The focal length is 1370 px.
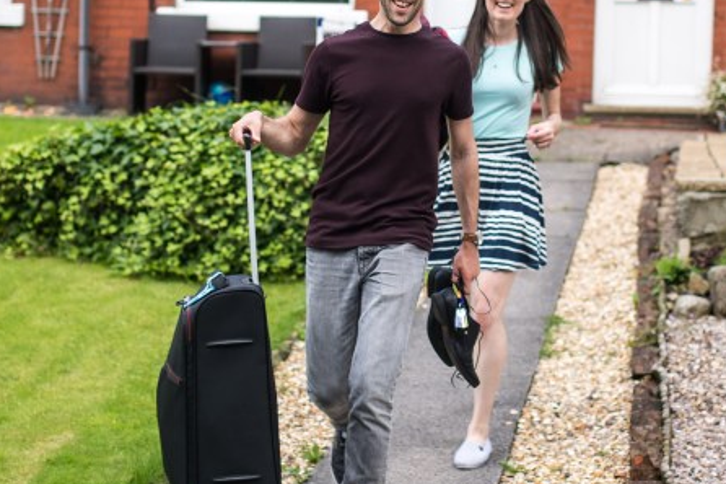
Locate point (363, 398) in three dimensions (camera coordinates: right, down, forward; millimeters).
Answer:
(5, 431, 3842)

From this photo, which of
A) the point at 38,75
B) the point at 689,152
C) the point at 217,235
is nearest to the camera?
the point at 217,235

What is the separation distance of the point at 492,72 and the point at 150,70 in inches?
315

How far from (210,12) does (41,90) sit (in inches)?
71.7

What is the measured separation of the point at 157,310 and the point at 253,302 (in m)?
2.98

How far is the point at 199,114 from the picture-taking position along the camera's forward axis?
781 centimetres

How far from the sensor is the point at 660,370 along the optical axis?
17.9 ft

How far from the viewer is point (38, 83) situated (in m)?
13.3

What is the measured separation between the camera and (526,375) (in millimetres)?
5732

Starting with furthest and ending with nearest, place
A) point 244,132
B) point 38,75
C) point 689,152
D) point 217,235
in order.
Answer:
point 38,75
point 689,152
point 217,235
point 244,132

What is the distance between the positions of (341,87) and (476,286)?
0.80m

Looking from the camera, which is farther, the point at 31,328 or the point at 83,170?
the point at 83,170

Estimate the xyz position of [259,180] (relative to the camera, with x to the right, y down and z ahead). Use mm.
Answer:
(-538, -327, 7238)

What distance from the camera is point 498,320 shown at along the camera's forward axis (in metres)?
4.73

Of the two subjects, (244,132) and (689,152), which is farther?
(689,152)

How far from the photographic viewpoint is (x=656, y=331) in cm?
605

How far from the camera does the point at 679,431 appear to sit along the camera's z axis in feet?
15.5

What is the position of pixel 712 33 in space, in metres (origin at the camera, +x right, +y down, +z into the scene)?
(3.05, -1.82, 11.68)

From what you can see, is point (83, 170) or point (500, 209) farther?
point (83, 170)

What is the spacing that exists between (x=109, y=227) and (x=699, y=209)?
10.4ft

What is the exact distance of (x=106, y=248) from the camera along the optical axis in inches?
299

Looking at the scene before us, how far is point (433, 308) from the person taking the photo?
425 cm

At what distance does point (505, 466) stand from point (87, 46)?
9169 mm
